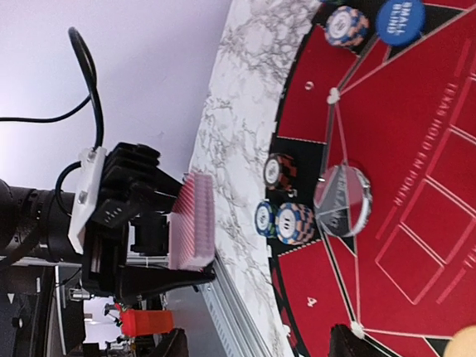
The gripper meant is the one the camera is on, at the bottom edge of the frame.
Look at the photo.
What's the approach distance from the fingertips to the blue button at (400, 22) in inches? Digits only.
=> 6.1
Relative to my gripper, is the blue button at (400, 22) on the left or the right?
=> right
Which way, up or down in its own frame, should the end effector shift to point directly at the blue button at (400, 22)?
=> up
